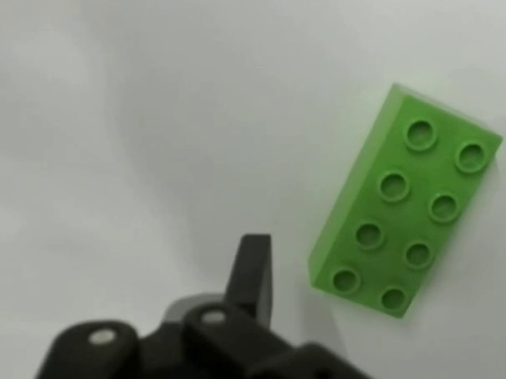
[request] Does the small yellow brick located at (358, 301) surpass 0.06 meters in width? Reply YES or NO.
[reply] I don't see any small yellow brick in this image.
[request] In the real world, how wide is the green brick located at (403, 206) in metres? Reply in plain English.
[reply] To fit around the green brick located at (403, 206), the fingers should spread 0.036 meters.
